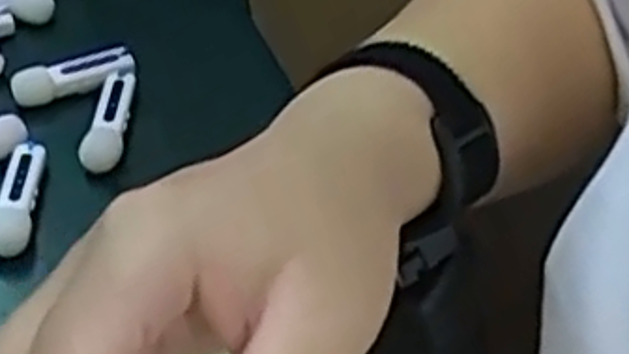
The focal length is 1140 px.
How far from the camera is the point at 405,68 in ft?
1.117

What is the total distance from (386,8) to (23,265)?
41.1cm

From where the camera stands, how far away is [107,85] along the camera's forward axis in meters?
0.584

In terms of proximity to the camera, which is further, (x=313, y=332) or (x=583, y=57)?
(x=583, y=57)

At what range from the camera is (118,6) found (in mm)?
671

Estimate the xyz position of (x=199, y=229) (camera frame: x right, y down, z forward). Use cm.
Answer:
(-2.6, 1.2, 25.9)

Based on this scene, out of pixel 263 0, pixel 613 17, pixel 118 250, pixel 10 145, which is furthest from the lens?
pixel 263 0

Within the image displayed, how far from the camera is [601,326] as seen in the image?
1.068 ft

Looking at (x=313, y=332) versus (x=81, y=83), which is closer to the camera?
(x=313, y=332)

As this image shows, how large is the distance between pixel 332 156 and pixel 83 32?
1.265 feet

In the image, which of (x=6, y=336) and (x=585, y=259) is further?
(x=585, y=259)

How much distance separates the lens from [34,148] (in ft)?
1.792

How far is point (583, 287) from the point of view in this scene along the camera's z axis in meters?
0.344

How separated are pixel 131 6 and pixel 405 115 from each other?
38.3 centimetres

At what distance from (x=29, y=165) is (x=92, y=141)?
0.113 ft

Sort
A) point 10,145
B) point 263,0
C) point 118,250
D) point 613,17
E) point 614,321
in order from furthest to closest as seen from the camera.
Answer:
1. point 263,0
2. point 10,145
3. point 613,17
4. point 614,321
5. point 118,250

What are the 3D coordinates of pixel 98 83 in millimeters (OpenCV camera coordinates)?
(-113, -49, 589)

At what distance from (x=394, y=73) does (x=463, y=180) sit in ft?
0.121

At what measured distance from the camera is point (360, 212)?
0.957 feet

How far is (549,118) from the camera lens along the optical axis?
0.408 meters

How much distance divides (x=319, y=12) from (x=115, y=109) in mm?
281

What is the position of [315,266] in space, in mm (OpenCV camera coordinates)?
(0, 21, 266)

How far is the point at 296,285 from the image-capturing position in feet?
0.858
